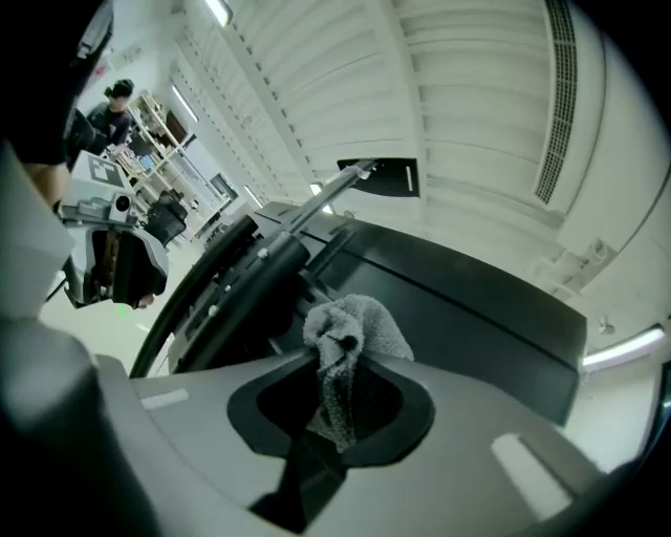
**Would you say pixel column 320, row 123 or the cloth near column 352, row 334 is farther from the camera?**
Pixel column 320, row 123.

**What is the depth value of pixel column 295, row 134? In cm, please. No need to be exact.**
Around 180 cm.

**What distance is pixel column 190, row 235 from the camera at? In cm, please. No need to be exact.**
Around 348 cm.

**What is the distance between the camera and pixel column 395, row 300? In cm, please. No need to be exact.**
Around 23 cm.

**distance from pixel column 220, row 290 to the cloth near column 352, row 334? In cm, please. No need to be exact.**
Around 29 cm.

